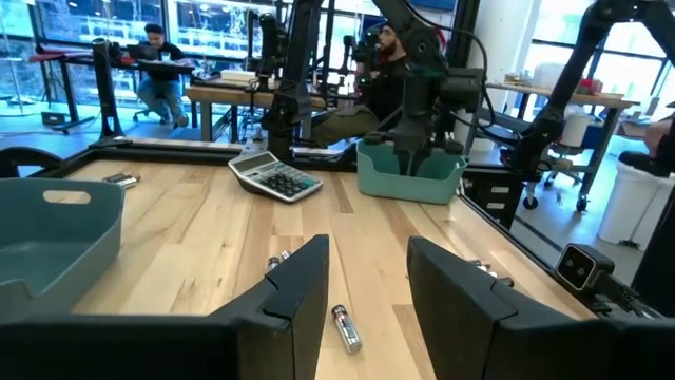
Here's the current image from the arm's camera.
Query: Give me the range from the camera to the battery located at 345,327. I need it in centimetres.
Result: 31.0 cm
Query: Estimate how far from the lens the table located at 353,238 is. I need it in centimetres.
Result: 48.3 cm
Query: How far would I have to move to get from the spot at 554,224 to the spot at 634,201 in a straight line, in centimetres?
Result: 47.7 cm
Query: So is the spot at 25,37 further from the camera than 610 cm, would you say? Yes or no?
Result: No
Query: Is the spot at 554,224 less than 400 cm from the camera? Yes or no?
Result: Yes
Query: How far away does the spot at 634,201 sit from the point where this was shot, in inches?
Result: 86.2 in
